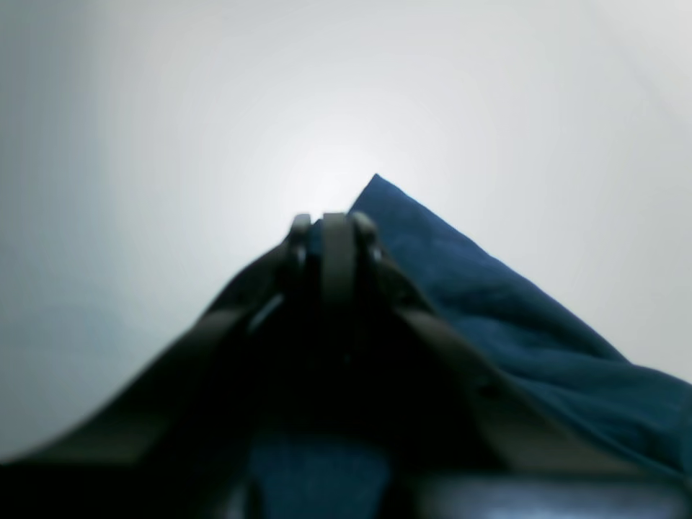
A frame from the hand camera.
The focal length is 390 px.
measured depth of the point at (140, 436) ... 5.0cm.
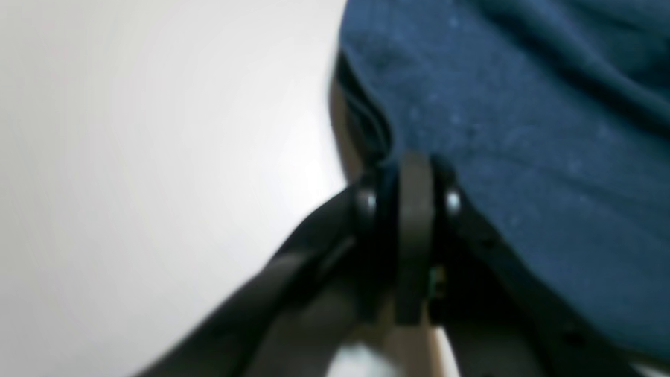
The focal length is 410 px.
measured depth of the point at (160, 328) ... 12.5cm.
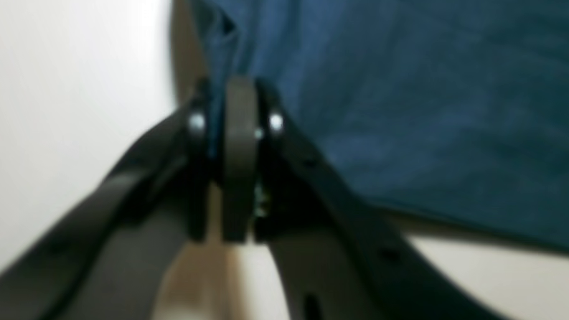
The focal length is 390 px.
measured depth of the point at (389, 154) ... 15.4cm.
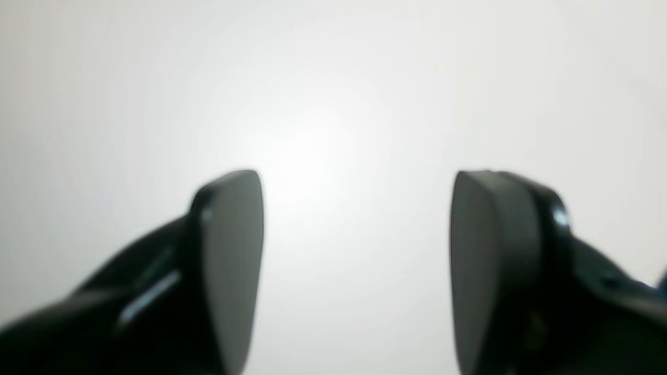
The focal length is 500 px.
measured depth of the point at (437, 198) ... 27.4cm.
